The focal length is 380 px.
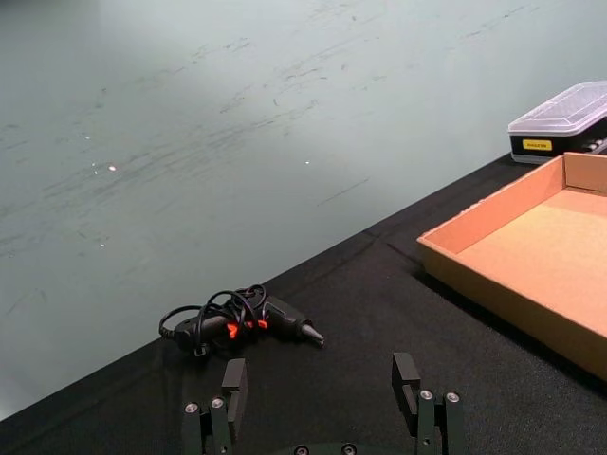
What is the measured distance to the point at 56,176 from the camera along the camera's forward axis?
61.4 cm

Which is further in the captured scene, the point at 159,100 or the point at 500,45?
the point at 500,45

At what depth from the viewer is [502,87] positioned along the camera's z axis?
81.4 centimetres

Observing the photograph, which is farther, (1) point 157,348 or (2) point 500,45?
(2) point 500,45

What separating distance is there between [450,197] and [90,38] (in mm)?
585

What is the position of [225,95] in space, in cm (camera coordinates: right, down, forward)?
(-13.9, -22.2, 65.2)

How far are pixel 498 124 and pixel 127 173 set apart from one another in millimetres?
784

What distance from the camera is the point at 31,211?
2.030 ft

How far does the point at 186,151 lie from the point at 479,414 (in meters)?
0.588

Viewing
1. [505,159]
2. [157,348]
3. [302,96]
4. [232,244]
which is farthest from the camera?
[232,244]

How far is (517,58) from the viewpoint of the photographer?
0.802m

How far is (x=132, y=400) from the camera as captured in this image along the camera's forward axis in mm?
366

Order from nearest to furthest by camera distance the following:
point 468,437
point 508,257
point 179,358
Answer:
point 468,437 < point 508,257 < point 179,358

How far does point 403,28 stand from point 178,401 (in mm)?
716

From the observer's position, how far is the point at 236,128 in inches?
26.51

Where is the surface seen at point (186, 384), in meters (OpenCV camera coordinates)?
(-0.114, 0.157, 0.359)

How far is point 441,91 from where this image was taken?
30.43 inches

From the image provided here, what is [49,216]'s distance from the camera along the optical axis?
62.8 centimetres

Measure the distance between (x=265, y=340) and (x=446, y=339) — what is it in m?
0.172

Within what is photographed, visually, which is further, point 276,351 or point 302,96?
point 302,96

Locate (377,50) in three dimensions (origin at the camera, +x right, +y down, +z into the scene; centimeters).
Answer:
(13.9, -32.6, 70.7)

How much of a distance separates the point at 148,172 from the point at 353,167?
0.391 metres

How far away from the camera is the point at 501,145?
86.4cm
